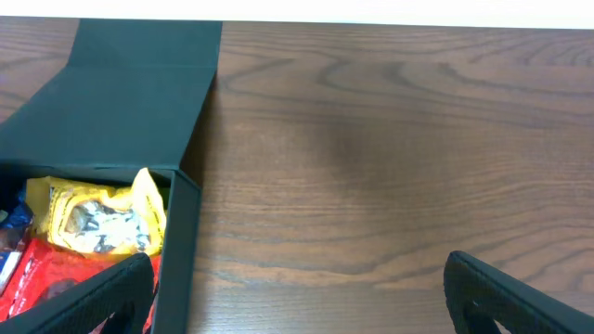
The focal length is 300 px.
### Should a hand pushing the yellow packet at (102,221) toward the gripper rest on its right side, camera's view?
No.

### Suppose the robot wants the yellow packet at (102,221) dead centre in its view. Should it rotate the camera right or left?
Left.

